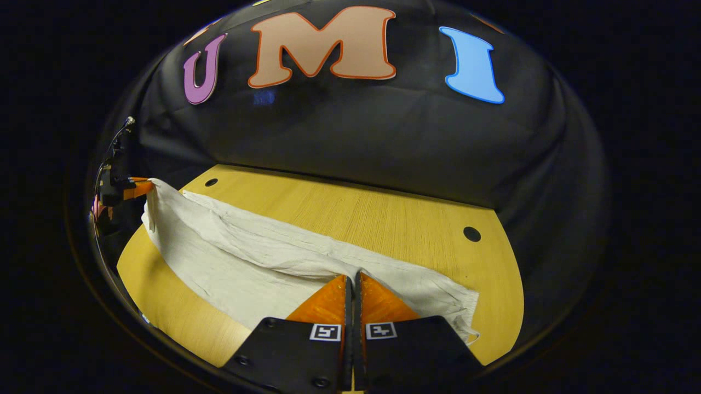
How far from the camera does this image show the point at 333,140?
402mm

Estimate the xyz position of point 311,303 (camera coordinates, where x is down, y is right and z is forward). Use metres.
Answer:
(0.074, -0.025, 0.092)

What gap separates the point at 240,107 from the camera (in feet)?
1.15

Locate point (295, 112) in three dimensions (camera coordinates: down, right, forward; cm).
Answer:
(-24.7, -13.6, 36.2)

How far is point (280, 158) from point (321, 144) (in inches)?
5.46

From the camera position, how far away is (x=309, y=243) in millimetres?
309

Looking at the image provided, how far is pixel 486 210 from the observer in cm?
43.8

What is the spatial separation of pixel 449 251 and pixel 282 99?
0.56 meters

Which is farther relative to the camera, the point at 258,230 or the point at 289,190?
the point at 289,190

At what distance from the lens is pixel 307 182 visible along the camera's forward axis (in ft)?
1.63

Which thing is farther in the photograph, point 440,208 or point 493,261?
point 440,208

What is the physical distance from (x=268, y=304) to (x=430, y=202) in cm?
46.6

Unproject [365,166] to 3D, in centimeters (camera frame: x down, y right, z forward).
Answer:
(-10.1, 3.5, 43.8)

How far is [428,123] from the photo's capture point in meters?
0.33

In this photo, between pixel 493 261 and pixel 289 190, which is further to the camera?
pixel 289 190

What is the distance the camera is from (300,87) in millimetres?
315

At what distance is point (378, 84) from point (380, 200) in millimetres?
324

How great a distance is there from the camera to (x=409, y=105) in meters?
0.32

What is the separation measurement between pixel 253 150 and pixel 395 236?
18.94 inches

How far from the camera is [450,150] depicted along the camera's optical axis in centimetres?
35.7

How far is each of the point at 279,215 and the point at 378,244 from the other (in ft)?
0.75
